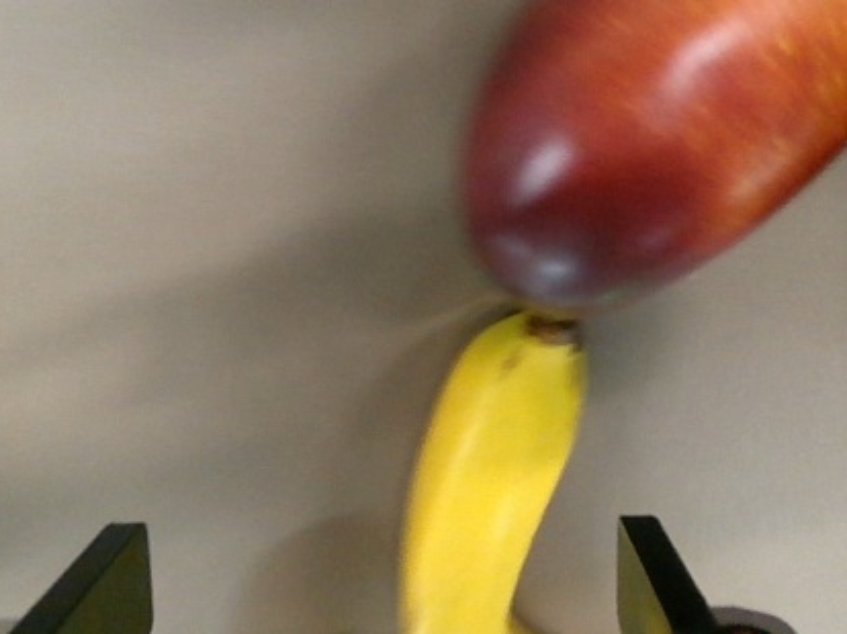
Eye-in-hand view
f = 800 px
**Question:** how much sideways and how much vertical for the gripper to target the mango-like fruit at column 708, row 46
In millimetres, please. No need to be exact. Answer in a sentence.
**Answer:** Move the gripper 58 mm right and 98 mm up.

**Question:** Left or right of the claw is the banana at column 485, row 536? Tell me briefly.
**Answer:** Should be right.

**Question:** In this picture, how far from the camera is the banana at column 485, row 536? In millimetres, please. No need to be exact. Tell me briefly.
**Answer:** 213 mm or so.

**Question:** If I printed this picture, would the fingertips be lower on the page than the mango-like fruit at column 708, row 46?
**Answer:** Yes.

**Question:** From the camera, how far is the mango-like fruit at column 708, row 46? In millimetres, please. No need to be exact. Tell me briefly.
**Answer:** 139 mm.

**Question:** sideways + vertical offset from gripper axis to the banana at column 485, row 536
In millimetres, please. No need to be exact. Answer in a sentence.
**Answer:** In the end effector's frame, pointing the fingers straight at the banana at column 485, row 536 calls for a shift of 23 mm right and 22 mm down.

